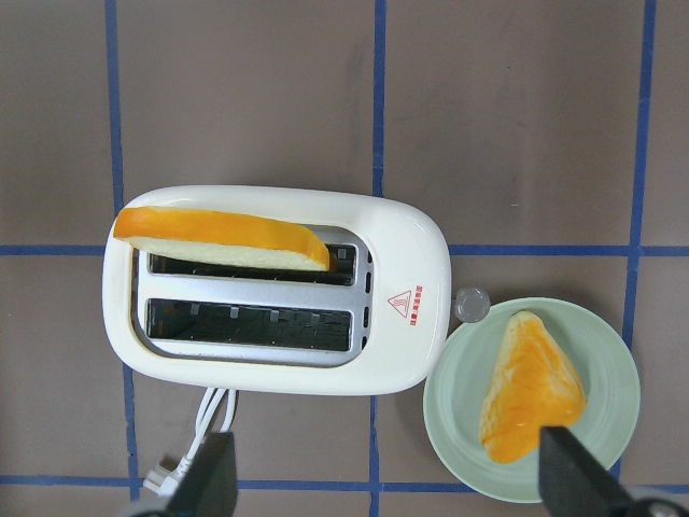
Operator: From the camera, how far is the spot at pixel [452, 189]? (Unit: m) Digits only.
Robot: 0.466
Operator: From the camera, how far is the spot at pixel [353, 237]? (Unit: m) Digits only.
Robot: 0.314
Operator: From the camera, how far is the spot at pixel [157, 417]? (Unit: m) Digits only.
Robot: 0.502
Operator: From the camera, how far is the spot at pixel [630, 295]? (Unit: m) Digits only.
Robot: 0.474
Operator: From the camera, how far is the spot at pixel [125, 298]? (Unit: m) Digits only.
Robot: 0.315
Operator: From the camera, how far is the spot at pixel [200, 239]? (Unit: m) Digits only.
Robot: 0.231
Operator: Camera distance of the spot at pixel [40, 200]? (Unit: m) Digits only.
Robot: 0.477
